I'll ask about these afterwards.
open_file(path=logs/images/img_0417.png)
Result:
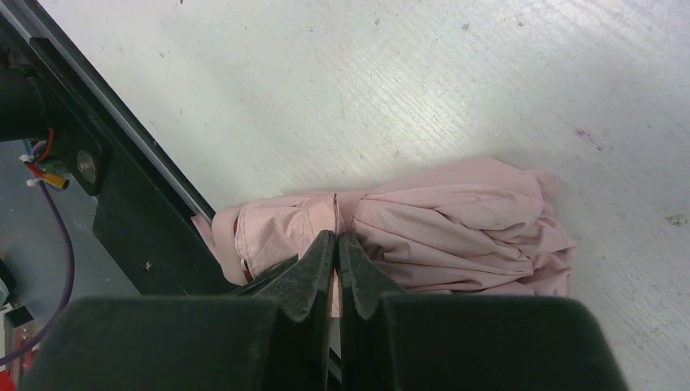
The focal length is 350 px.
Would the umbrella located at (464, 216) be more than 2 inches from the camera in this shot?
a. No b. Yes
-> b. Yes
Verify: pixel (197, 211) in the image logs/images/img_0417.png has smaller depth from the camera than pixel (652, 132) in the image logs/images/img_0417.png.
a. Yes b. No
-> b. No
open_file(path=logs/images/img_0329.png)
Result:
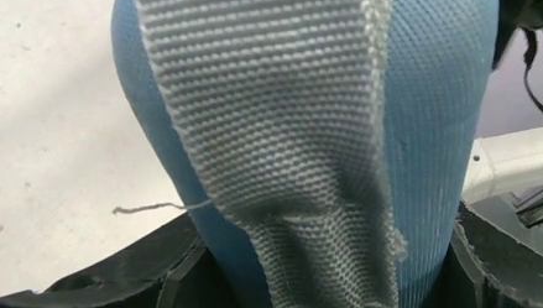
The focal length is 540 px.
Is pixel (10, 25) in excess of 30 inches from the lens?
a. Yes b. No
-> b. No
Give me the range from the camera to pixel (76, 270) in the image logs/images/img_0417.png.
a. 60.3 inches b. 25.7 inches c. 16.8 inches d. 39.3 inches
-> c. 16.8 inches
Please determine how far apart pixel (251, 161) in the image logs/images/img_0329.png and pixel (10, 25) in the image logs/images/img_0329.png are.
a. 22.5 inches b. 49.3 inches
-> a. 22.5 inches
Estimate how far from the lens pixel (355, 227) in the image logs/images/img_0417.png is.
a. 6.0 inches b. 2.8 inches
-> a. 6.0 inches
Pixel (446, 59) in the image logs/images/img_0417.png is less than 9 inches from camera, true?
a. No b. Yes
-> b. Yes
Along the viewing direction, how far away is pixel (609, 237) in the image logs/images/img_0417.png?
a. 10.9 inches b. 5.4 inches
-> b. 5.4 inches
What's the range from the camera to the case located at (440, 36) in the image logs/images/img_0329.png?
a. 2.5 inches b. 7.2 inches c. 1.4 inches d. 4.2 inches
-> a. 2.5 inches
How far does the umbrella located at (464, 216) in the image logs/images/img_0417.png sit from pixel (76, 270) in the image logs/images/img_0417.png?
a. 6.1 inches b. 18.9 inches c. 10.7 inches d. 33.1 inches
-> b. 18.9 inches
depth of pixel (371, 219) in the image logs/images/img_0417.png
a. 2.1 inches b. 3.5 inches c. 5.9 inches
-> c. 5.9 inches
